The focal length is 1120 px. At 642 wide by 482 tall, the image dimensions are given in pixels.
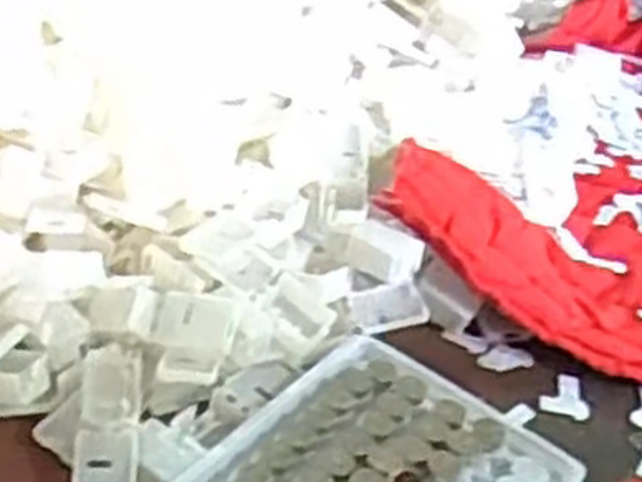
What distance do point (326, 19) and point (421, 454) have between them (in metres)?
0.260

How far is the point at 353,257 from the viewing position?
1.421ft

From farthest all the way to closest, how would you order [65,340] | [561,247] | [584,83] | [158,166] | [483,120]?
1. [584,83]
2. [483,120]
3. [561,247]
4. [158,166]
5. [65,340]

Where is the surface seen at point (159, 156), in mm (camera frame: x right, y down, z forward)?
(-63, -33, 431)

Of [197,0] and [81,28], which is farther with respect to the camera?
[197,0]

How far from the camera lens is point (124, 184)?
1.370 ft

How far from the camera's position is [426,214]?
42.9 cm

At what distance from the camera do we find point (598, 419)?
16.59 inches

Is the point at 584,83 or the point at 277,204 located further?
the point at 584,83

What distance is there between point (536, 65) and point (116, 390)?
31.2cm

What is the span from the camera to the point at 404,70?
552mm

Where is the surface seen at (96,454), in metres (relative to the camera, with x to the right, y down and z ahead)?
(-0.072, 0.068, 0.363)

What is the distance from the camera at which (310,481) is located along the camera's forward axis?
0.361 m

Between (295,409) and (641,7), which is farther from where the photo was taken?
(641,7)

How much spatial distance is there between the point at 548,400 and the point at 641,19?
30.0 centimetres

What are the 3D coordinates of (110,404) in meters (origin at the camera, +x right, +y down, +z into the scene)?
(-0.070, 0.054, 0.375)

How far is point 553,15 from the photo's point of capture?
0.614 meters

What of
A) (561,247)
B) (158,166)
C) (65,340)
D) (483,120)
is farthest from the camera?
(483,120)

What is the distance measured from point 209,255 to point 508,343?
12.4cm

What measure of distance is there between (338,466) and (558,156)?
9.36 inches

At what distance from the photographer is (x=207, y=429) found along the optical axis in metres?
0.393

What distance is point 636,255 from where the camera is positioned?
0.495 meters

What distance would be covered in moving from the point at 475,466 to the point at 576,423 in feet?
0.191
